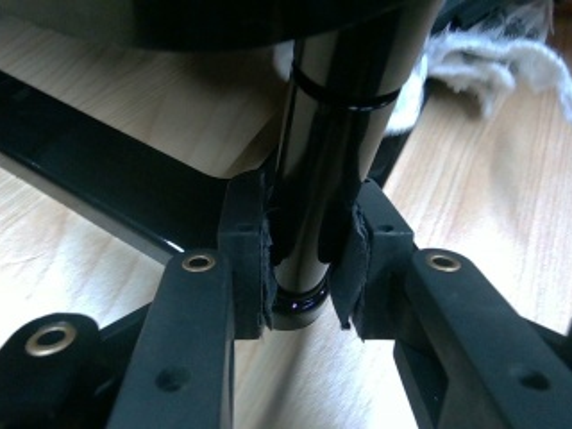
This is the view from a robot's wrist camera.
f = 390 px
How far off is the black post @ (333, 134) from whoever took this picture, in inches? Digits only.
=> 2.5
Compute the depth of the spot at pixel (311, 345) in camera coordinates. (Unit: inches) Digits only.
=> 4.3
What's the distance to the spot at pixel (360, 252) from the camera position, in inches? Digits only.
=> 3.1
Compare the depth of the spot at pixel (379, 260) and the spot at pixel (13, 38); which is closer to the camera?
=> spot at pixel (379, 260)
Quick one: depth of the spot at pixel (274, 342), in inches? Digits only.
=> 4.2
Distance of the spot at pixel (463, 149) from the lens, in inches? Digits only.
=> 6.3
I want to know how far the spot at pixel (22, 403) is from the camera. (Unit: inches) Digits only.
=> 1.8
